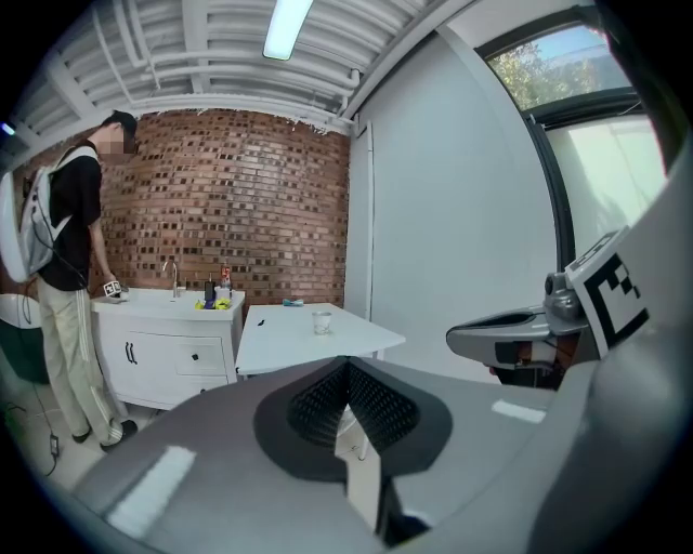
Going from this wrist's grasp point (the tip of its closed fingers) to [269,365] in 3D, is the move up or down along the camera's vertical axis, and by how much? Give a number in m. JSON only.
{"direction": "down", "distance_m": 0.180}

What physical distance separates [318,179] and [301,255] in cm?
72.4

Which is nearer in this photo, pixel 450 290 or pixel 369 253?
pixel 450 290

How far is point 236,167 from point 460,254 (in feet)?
5.32

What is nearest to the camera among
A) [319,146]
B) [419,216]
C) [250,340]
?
[250,340]

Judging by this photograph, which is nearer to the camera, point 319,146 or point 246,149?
point 246,149

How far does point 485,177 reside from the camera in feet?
1.56

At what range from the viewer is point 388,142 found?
97.2 cm

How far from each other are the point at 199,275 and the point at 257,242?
0.50 meters

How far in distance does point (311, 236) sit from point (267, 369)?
1134mm

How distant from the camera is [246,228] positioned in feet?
3.60

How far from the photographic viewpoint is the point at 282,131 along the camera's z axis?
3.771ft

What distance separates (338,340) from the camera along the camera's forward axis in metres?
0.58

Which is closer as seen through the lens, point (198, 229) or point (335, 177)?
point (198, 229)

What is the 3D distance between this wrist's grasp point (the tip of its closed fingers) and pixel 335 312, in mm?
923

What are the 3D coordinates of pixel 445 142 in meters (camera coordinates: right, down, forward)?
(0.492, -0.668, 0.602)

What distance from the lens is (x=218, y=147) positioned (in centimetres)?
92.2

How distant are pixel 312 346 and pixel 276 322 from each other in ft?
0.97

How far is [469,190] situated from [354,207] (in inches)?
38.42

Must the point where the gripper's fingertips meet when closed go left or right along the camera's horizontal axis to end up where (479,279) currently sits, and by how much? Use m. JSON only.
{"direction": "right", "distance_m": 0.503}

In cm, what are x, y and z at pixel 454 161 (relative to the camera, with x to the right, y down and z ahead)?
(49.7, -53.1, 58.3)

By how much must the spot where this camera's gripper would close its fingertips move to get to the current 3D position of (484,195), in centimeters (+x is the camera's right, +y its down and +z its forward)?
(53.4, -37.2, 38.0)

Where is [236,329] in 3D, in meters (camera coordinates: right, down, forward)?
(-0.631, 0.306, 0.811)

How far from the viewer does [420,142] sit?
734 mm

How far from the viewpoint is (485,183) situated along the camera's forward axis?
18.85 inches

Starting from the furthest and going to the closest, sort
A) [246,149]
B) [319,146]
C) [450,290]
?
[319,146] → [246,149] → [450,290]

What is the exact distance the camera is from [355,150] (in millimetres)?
1365
